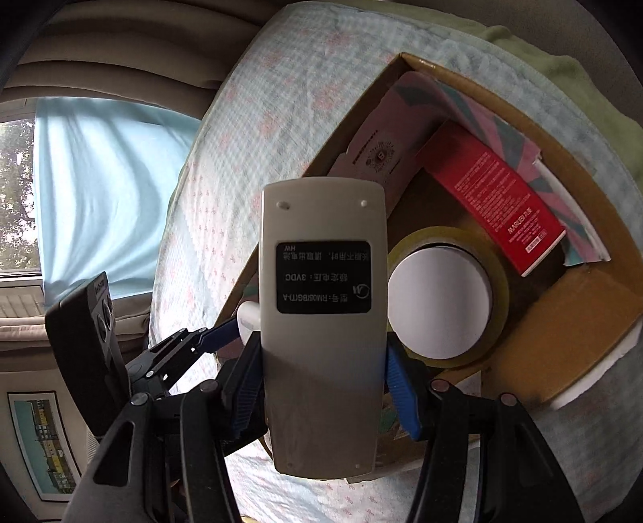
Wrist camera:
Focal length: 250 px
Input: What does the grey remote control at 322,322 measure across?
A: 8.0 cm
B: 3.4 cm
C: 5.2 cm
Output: C
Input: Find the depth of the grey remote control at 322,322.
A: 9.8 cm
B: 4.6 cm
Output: A
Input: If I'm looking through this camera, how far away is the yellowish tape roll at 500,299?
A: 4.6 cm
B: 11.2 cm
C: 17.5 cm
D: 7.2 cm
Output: B
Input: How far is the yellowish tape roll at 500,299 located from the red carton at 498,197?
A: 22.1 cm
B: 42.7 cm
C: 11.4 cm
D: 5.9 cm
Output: D
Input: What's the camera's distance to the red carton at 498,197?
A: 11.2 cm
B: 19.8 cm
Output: A
